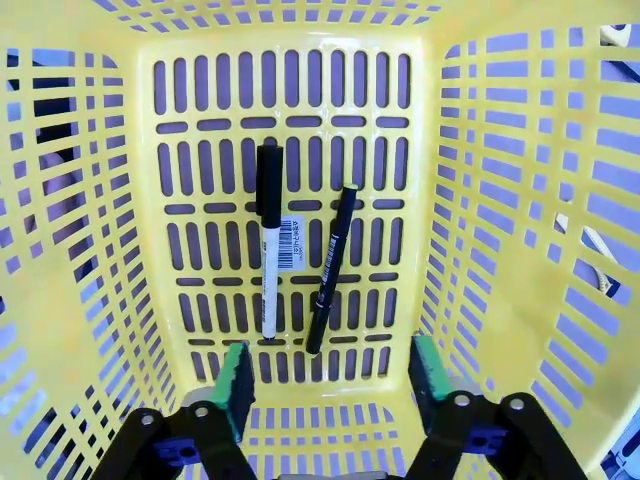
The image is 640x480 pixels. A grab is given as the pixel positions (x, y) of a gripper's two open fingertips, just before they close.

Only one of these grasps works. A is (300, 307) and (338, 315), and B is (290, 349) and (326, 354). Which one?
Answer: A

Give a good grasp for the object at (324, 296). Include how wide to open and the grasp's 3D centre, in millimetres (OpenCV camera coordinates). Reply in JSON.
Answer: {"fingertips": [[305, 271], [351, 277]], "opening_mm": 32, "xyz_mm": [8, 21, 247]}

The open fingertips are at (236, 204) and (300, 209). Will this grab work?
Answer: Yes

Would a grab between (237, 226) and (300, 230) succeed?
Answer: Yes

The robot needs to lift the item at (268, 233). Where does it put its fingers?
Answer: [[248, 249], [295, 251]]

